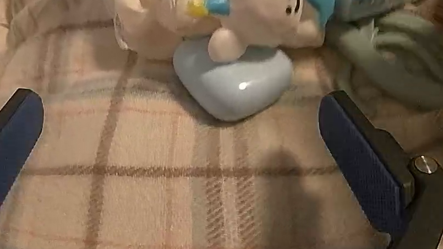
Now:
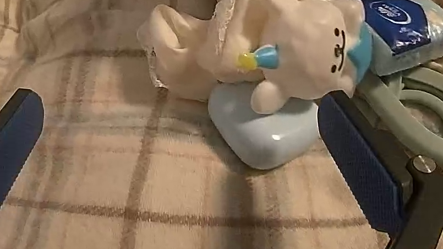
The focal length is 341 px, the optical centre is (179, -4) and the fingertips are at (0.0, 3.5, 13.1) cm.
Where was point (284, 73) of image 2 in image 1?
[239, 19]
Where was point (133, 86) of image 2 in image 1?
[104, 53]
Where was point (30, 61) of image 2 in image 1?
[15, 48]
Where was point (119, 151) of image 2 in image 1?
[89, 113]
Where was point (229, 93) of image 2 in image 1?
[190, 47]
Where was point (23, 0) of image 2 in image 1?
out of view
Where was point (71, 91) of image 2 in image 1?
[48, 66]
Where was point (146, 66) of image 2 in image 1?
[114, 33]
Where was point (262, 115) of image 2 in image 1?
[221, 64]
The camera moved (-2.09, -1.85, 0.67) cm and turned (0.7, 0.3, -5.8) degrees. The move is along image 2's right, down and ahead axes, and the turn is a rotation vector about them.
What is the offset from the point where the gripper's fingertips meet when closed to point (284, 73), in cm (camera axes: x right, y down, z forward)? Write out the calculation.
Match in image 1: (239, 19)
Lens distortion: too large to triangulate
Estimated depth ~ 13.1 cm
Right of the camera ~ 4.3 cm
Down from the camera ~ 3.1 cm
Offset = (right, down, depth) - fingertips = (4.3, 3.1, 13.1) - (0.0, 3.5, 13.1) = (4.3, -0.4, 0.0) cm
If I closed now, would that point be between the fingertips? maybe
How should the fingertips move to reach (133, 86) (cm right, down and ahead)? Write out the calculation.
Match in image 1: (104, 53)
Lens distortion: small
Corrected for the turn = (104, 53) rotated by (-0.7, -0.3, 5.8) degrees = (96, 49)
Disparity in x = 96 - 133 = -37 px
Pixels from centre = 96 - 179 = -83 px
Depth = (focal length * move right - pixels from centre * move ahead) / disparity = (341 * (-2.09) - (-83) * 0.67) / (-37) = (-712.69 - (-55.61)) / (-37) = -657.08 / (-37) = 17.8 cm
Right of the camera ~ -2.5 cm
Down from the camera ~ 4.9 cm
Offset = (right, down, depth) - fingertips = (-2.5, 4.9, 17.8) - (0.0, 3.5, 13.1) = (-2.5, 1.4, 4.7) cm
If I closed now, would that point be between the fingertips? no
